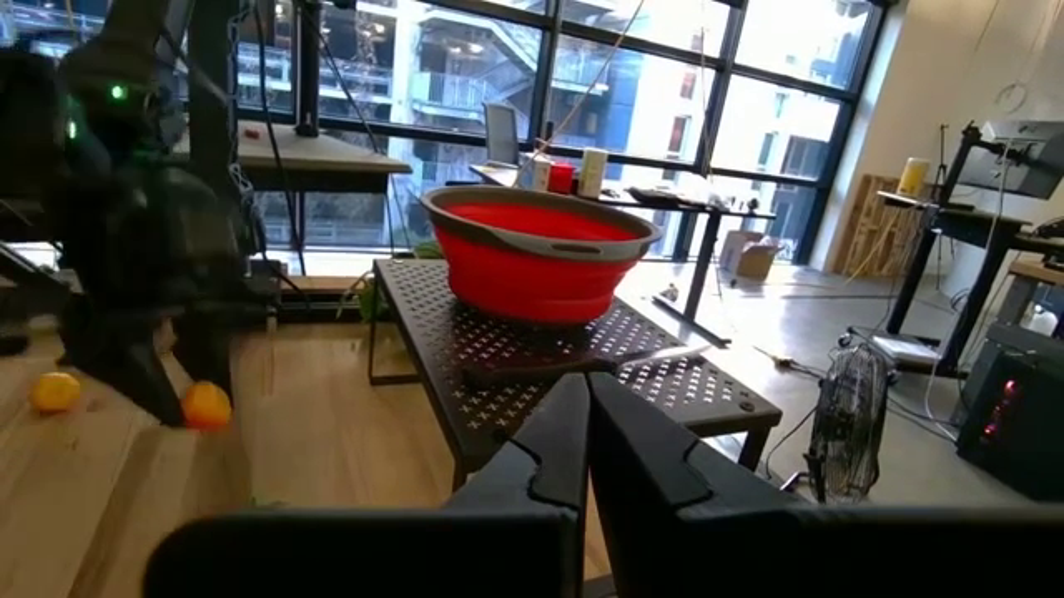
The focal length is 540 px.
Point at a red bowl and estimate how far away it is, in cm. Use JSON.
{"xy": [541, 254], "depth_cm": 35.9}
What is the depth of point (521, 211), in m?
0.537
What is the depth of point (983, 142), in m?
2.570
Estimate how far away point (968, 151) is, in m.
2.554
